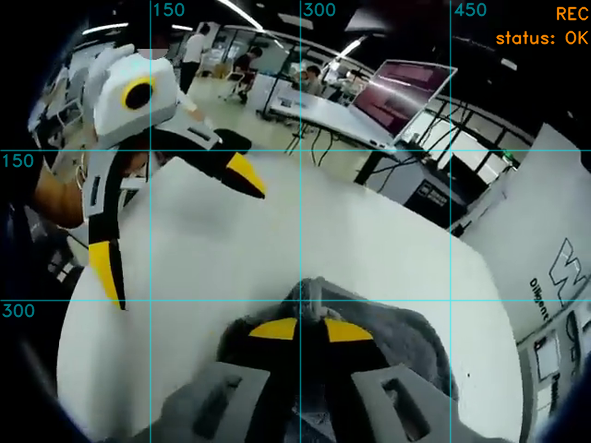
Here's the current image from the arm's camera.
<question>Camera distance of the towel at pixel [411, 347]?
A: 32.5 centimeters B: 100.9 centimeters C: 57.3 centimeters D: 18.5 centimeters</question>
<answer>D: 18.5 centimeters</answer>
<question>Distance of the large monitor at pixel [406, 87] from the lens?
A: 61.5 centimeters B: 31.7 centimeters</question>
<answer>B: 31.7 centimeters</answer>
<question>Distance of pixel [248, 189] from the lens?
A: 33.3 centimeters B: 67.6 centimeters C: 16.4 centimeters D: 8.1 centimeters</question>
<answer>C: 16.4 centimeters</answer>
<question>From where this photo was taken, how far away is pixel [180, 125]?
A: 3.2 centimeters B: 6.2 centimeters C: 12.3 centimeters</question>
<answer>C: 12.3 centimeters</answer>
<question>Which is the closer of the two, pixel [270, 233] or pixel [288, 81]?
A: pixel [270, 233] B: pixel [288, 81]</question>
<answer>A: pixel [270, 233]</answer>
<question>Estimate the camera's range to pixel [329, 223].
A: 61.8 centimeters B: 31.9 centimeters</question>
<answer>B: 31.9 centimeters</answer>
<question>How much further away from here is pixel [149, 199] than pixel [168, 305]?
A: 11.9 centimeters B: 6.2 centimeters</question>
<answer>B: 6.2 centimeters</answer>
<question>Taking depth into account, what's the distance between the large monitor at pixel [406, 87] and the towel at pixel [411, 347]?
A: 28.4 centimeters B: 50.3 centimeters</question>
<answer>B: 50.3 centimeters</answer>
